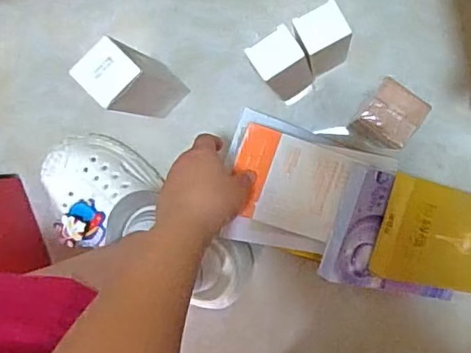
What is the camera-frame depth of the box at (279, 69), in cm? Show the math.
Edge pixels: (264, 37), (304, 96)
Actual size across the view ~ 7.5 cm
Apparent size = sqrt((304 - 264)**2 + (96 - 37)**2) = 71 px
Focal length ~ 530 px
Depth = focal length * actual size / apparent size = 530 * 7.5 / 71 = 56.0 cm
